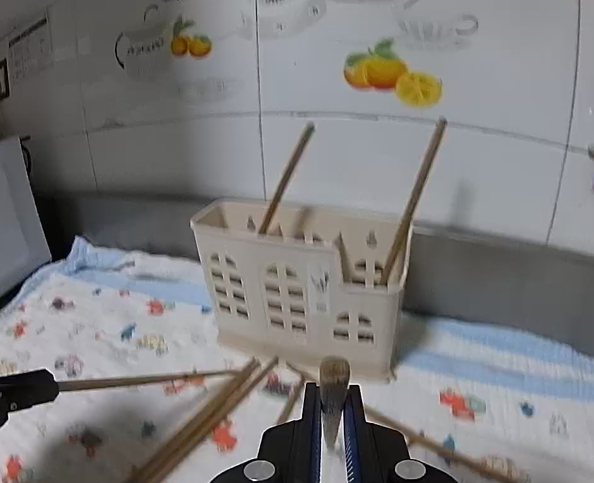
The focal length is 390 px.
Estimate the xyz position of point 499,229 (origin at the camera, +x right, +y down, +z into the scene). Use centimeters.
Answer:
(21.3, -1.9, 37.4)

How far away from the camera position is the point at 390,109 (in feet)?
1.223

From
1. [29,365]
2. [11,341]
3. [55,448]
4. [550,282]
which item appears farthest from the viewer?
[11,341]

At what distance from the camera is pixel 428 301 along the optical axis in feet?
1.361

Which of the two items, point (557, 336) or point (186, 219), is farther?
point (186, 219)

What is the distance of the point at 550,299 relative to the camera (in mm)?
350

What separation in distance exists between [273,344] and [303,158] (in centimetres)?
20.8

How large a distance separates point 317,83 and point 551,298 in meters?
0.339

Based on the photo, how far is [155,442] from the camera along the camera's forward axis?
0.294m

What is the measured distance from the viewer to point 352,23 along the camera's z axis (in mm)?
349

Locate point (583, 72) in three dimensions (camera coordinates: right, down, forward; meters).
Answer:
(0.263, -0.175, 0.270)

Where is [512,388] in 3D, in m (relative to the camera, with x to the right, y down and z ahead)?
(0.212, 0.139, 0.319)

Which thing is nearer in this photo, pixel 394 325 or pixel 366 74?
pixel 394 325

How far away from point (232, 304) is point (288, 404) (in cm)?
11.2

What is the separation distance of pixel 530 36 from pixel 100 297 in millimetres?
612

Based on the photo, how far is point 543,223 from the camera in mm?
349

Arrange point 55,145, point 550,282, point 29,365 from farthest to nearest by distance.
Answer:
point 55,145 > point 29,365 > point 550,282

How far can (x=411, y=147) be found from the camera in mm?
382

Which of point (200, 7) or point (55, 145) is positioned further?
point (55, 145)

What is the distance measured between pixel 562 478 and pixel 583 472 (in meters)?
0.025

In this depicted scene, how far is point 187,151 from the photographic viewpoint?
19.52 inches

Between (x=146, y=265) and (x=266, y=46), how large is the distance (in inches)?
13.30

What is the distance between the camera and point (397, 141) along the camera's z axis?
38.5 centimetres
